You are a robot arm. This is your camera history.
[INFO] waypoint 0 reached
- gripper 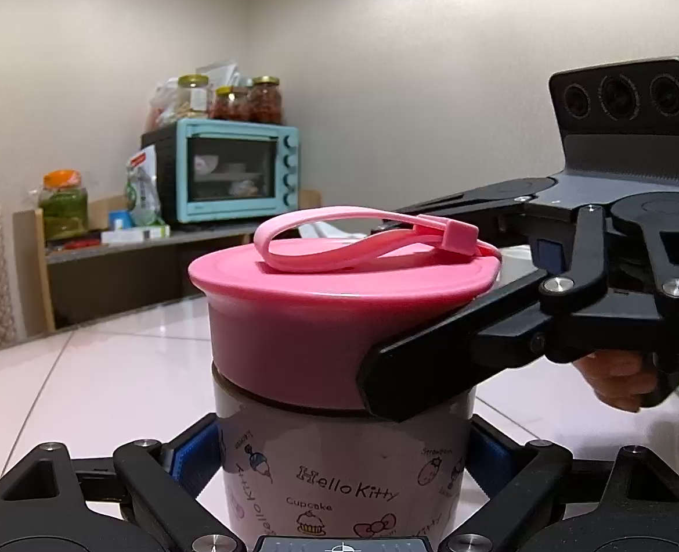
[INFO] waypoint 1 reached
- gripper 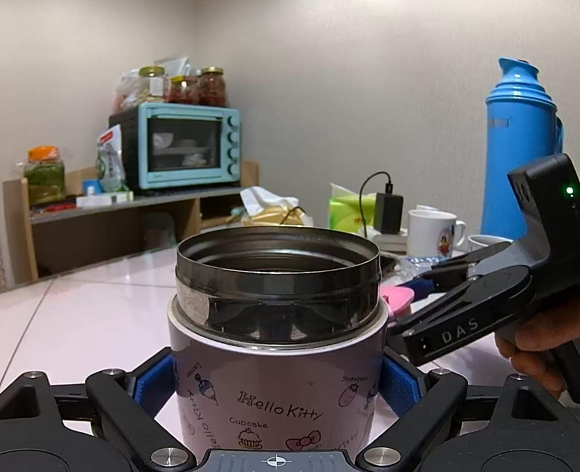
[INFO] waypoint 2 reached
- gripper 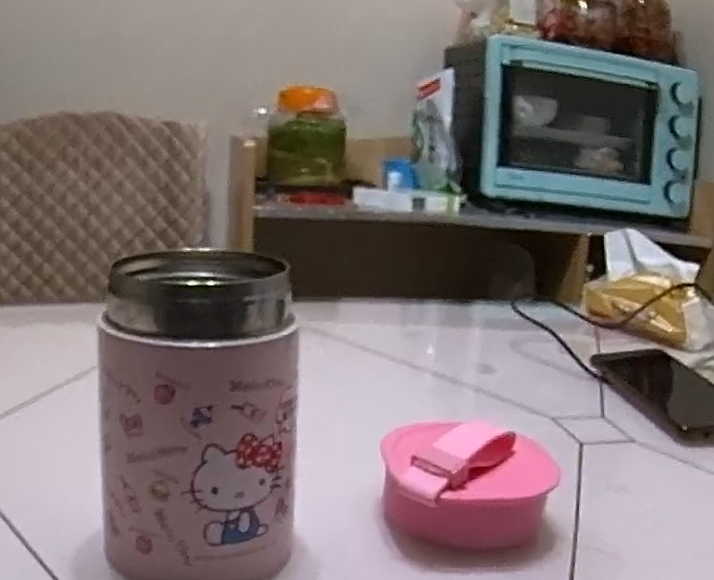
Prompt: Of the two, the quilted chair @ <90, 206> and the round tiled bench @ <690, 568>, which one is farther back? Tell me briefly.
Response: Farther: the quilted chair

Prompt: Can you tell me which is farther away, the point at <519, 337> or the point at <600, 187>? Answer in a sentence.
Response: The point at <600, 187> is the farther one.

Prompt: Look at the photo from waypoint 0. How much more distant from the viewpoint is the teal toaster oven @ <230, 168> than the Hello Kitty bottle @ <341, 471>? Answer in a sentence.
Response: Depth difference is 1.128 metres.

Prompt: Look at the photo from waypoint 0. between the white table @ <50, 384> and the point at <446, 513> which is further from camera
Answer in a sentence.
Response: The farther one is the white table @ <50, 384>.

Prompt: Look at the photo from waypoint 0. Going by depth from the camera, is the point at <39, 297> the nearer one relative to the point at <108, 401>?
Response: nope

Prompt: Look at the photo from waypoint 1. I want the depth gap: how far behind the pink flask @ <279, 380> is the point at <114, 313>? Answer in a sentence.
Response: The point at <114, 313> is 0.259 metres farther back.

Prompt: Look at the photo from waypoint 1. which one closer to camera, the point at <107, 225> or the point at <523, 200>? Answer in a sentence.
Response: That's the point at <523, 200>.

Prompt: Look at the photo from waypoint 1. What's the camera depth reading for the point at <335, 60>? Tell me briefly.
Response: Estimated at 1.093 metres.

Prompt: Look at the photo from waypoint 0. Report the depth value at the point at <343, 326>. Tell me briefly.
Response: Close to 0.085 metres.

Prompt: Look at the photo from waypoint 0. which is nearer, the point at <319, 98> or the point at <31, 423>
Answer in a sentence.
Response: The point at <31, 423> is nearer.

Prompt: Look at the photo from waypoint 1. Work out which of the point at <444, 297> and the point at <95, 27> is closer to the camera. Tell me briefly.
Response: Looks like the point at <444, 297>.

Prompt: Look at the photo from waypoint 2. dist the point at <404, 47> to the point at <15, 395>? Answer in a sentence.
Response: I get 1.199 metres.

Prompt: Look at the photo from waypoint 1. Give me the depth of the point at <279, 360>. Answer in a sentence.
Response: Its depth is about 0.090 metres.

